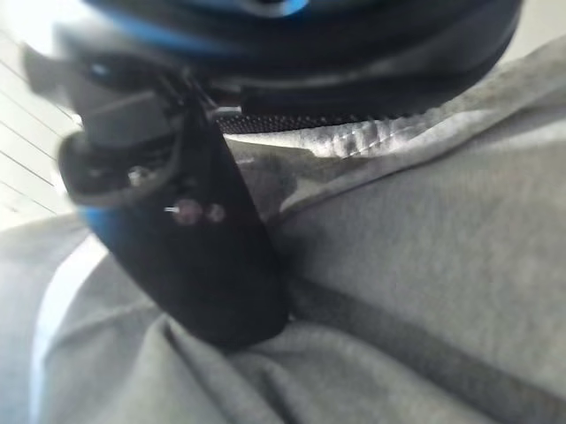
Q1. Quick check: how far is pixel (205, 362) from pixel (23, 286)? Measure in cm. Number only.
A1. 7

Q2. Next: pixel (23, 286) or pixel (544, 246), which is closer to the camera?
A2. pixel (544, 246)

Q3. What's the depth of pixel (103, 305) in this frame? Measure in cm. Number only.
A3. 8

Q4. need distance pixel (60, 267) to pixel (318, 362)
Measure in cm. Number only.
A4. 9

Q5. Camera-to-pixel (205, 362) range? Measure in cm. Number only.
A5. 7

Q6. please estimate depth for pixel (318, 362)
Measure in cm. Number only.
A6. 6

